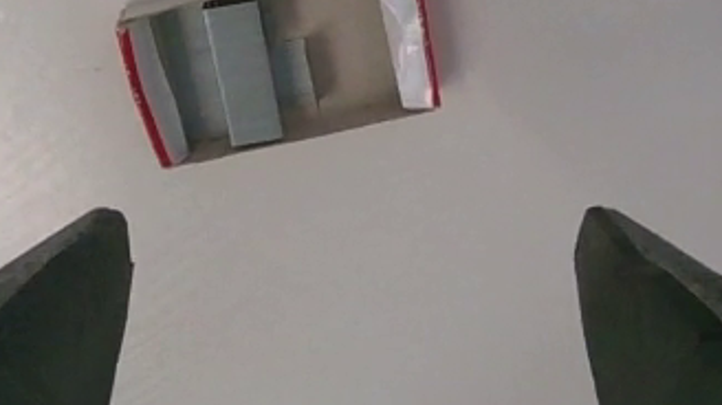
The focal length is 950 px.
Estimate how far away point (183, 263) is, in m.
0.246
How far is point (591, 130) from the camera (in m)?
0.239
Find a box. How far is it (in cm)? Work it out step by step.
Position in the image: (280, 60)
Edge pixels: (133, 90), (428, 28)
Span in pixels = √((428 - 133)² + (90 - 28)²) = 301 px
Physical span ≈ 6.8 cm
Depth = focal length · physical span / span in pixels = 950 · 6.8 / 301 = 21.5 cm
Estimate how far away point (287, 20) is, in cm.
22.1
